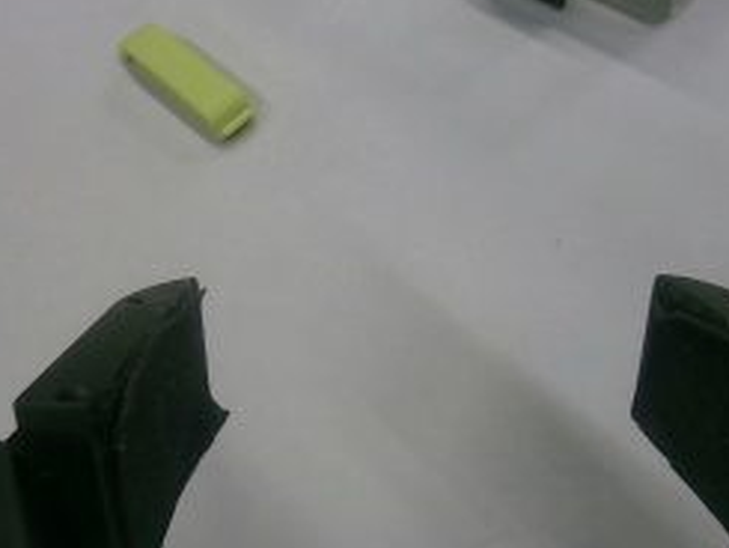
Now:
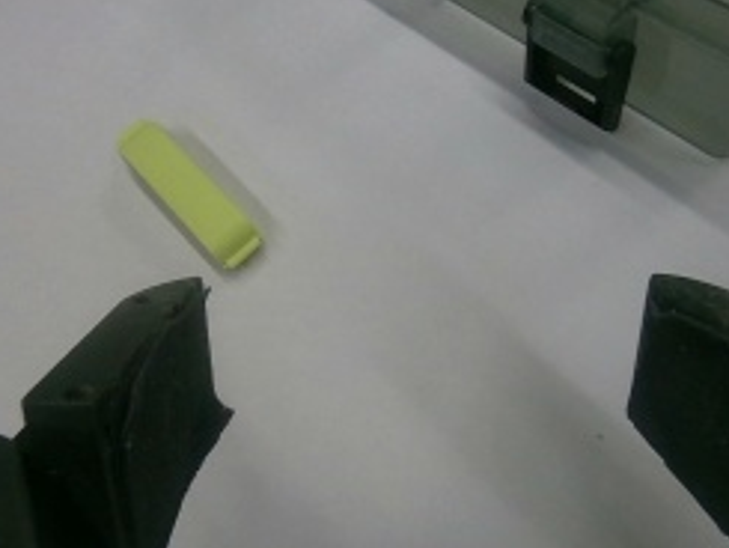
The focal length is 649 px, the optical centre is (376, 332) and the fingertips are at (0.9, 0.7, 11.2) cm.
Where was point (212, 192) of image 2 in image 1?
[208, 72]
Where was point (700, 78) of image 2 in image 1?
out of view
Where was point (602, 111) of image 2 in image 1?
out of view
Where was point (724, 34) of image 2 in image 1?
out of view
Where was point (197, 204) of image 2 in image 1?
[194, 82]
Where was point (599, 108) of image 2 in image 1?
out of view
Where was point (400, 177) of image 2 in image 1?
[378, 59]
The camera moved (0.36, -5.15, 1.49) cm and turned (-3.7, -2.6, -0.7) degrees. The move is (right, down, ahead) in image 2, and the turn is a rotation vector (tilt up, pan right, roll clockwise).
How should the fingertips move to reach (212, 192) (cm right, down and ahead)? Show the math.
In image 1: (208, 72)
Lens distortion: small
Corrected for the turn = (208, 72) rotated by (3.7, 2.6, 0.7) degrees = (238, 23)
Parallax in y = 23 − 192 = -169 px
Pixels from centre = 23 − 332 = -309 px
Depth = (focal length × move down − pixels from centre × move ahead) ÷ parallax = (649 × (-5.15) − (-309) × 1.49) ÷ (-169) = (-3342.35 − (-460.41)) ÷ (-169) = -2881.94 ÷ (-169) = 17.1 cm
Right of the camera = (x − centre x) × depth ÷ focal length = (212 − 376) × 17.1 ÷ 649 = -4.3 cm
Down from the camera = (y − centre y) × depth ÷ focal length = (192 − 332) × 17.1 ÷ 649 = -3.7 cm
Offset = (right, down, depth) − fingertips = (-4.3, -3.7, 17.1) − (0.9, 0.7, 11.2) = (-5.2, -4.4, 5.9) cm
Between the fingers? no
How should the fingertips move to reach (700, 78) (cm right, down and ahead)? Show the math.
In image 1: out of view, so can't triangulate
Depth by eye ≈ 13.2 cm
Right of the camera = (x − centre x) × depth ÷ focal length = (700 − 376) × 13.2 ÷ 649 = 6.6 cm
Down from the camera = (y − centre y) × depth ÷ focal length = (78 − 332) × 13.2 ÷ 649 = -5.2 cm
Offset = (right, down, depth) − fingertips = (6.6, -5.2, 13.2) − (0.9, 0.7, 11.2) = (5.7, -5.9, 2.0) cm
Between the fingers? no
